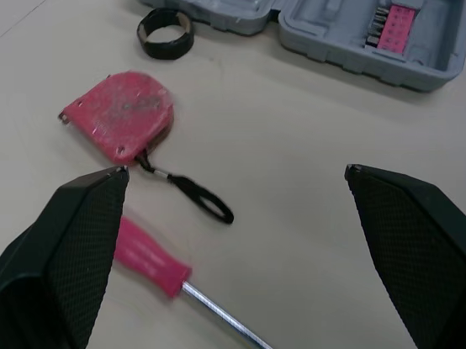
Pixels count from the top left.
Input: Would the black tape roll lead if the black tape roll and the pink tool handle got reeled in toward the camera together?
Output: no
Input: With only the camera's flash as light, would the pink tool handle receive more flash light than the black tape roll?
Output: yes
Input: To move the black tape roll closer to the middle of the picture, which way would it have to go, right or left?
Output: right
